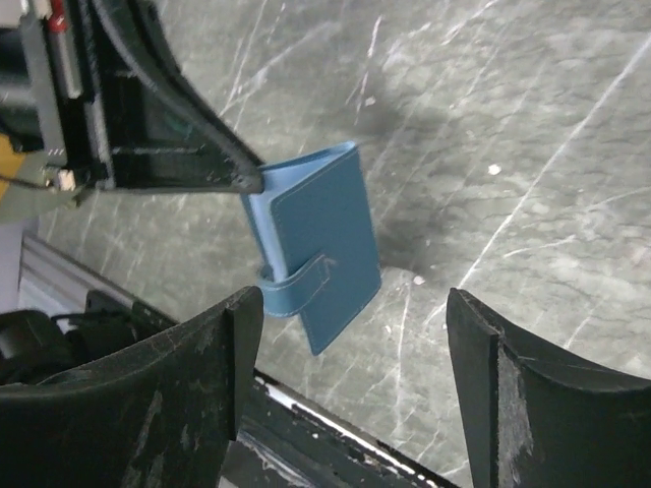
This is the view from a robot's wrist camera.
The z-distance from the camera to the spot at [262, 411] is 42.0 centimeters.
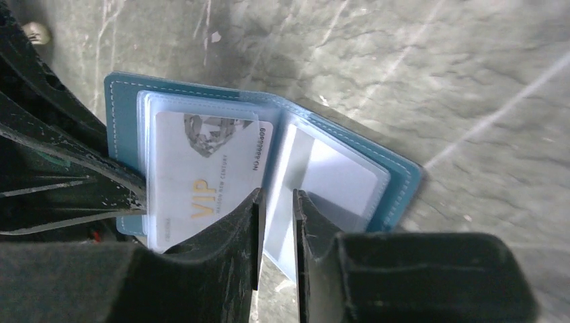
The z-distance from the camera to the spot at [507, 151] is 10.4 centimeters.
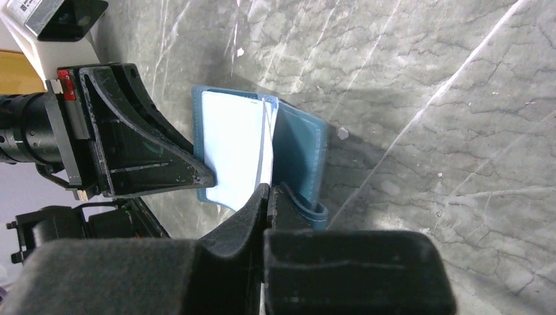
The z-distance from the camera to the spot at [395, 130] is 14.1 centimeters.
